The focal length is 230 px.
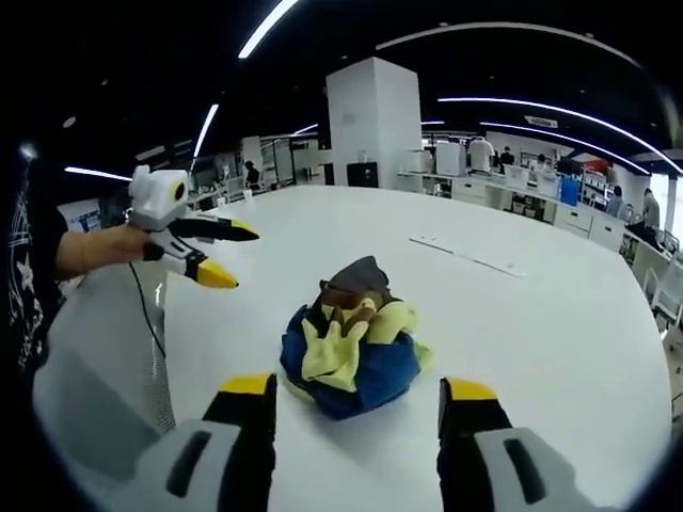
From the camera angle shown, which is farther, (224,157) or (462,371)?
(224,157)

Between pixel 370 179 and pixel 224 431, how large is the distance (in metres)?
2.935

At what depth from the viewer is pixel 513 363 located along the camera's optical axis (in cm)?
20.4

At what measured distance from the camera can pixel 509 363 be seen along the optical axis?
0.205 m

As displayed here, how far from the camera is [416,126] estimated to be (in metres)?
2.801

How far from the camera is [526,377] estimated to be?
0.181 metres

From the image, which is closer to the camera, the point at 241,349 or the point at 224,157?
the point at 241,349

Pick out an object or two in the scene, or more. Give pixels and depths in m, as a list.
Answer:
- garment (353, 348): 0.171 m

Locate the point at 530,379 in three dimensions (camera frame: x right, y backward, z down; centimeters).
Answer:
(20.4, -17.7, 12.2)

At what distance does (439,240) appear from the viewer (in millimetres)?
540

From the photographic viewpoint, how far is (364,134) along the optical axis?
2.606 metres

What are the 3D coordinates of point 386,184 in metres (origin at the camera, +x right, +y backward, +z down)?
(0.446, -2.803, -1.191)

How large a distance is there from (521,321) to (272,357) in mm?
351

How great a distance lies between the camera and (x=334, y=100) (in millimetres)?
2643

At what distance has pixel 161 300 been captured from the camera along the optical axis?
37.1 centimetres

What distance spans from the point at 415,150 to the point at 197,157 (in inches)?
232.52

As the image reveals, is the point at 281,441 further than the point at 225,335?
No

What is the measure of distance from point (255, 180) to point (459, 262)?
608.1 cm
